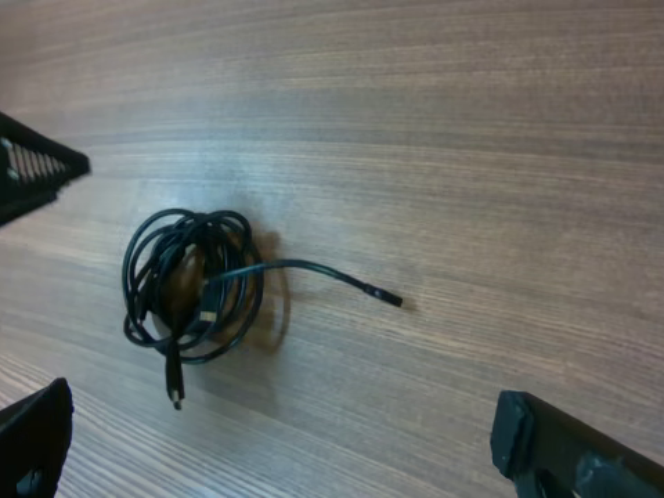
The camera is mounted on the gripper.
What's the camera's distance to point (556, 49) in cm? 34.6 cm
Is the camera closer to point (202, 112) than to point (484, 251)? no
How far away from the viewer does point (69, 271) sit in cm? 46.8 cm
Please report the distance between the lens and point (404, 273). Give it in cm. 34.0 cm
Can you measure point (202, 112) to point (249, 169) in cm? 9.8 cm
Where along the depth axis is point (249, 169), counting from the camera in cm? 41.7 cm
